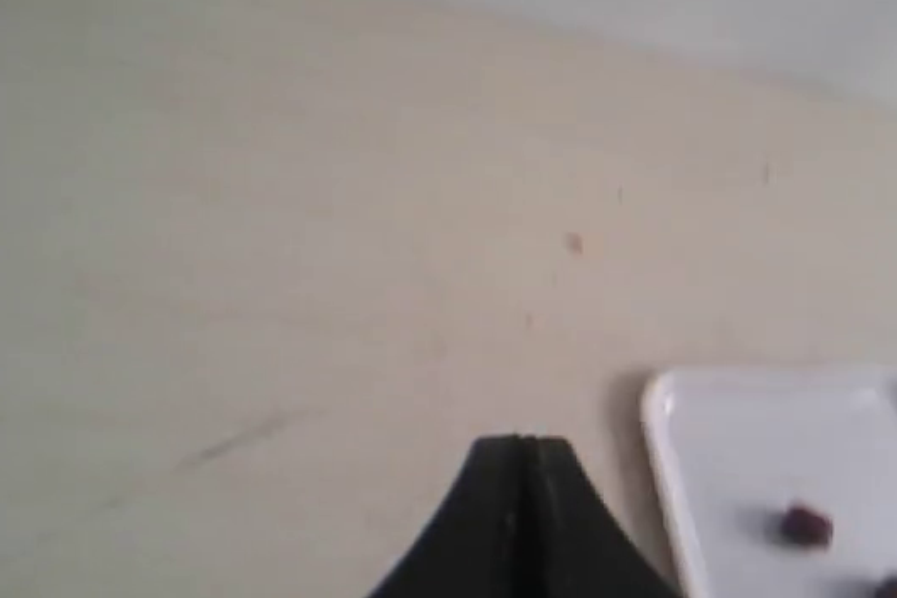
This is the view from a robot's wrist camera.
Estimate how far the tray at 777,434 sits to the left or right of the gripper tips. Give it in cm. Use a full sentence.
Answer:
To be in line with the tray at 777,434, the fingertips should slide 13.7 cm right.
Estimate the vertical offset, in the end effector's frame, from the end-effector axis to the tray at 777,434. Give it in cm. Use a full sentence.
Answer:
In the tool frame, the vertical correction needed to align with the tray at 777,434 is 16.6 cm down.
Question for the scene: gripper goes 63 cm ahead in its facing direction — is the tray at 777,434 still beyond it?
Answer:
Nope
